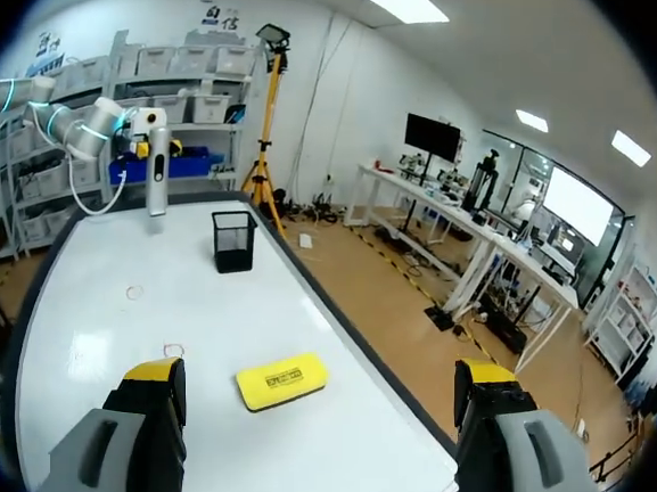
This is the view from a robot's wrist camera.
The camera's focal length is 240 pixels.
Depth check: which is nearer the camera, the surface at (451,367) or the surface at (487,165)? Format: JSON -> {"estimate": "surface at (451,367)"}
Depth check: which is nearer the camera, the surface at (289,220) or the surface at (501,113)? Format: JSON -> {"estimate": "surface at (289,220)"}
Depth check: which is nearer the camera, the surface at (254,193) or the surface at (257,372)? Format: JSON -> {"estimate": "surface at (257,372)"}
